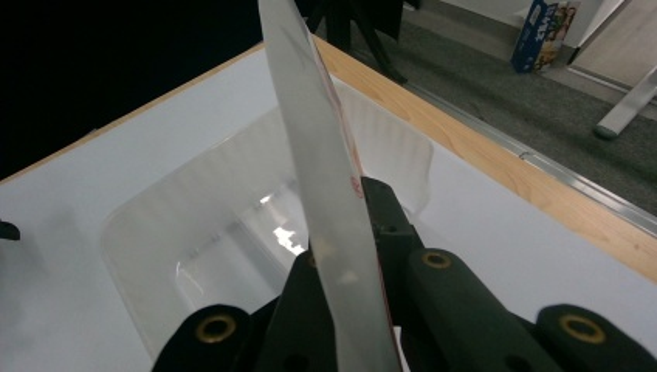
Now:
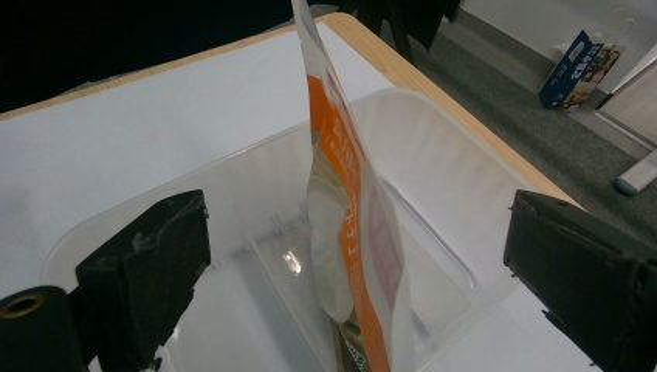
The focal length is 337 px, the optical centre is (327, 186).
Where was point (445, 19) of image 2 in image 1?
[409, 7]
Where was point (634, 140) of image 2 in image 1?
[609, 86]
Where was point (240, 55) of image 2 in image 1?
[214, 80]
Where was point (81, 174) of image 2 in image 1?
[106, 193]
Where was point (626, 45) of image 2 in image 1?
[579, 0]
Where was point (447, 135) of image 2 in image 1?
[363, 109]
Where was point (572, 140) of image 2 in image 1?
[549, 98]
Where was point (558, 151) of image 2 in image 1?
[537, 110]
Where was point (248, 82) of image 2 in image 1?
[223, 100]
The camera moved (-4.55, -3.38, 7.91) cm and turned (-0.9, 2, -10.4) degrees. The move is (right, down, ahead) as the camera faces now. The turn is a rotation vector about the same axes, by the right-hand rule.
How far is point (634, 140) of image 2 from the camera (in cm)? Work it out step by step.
Match in image 1: (609, 86)
Lens distortion: small
With the camera's turn undone = (609, 86) rotated by (0.9, -2, 10.4) degrees = (604, 133)
Disparity in x = 604 − 634 = -30 px
Pixels from centre = 604 − 327 = 277 px
Depth = (focal length × move right − pixels from centre × move ahead) / disparity = (337 × (-4.55) − 277 × 7.91) / (-30) = (-1533.35 − 2191.07) / (-30) = -3724.42 / (-30) = 124.1 cm
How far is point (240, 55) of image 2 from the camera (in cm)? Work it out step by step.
Match in image 1: (214, 80)
Lens distortion: small
With the camera's turn undone = (214, 80) rotated by (0.9, -2, 10.4) degrees = (222, 53)
Disparity in x = 222 − 240 = -18 px
Pixels from centre = 222 − 327 = -105 px
Depth = (focal length × move right − pixels from centre × move ahead) / disparity = (337 × (-4.55) − (-105) × 7.91) / (-18) = (-1533.35 − (-830.55)) / (-18) = -702.8 / (-18) = 39.0 cm
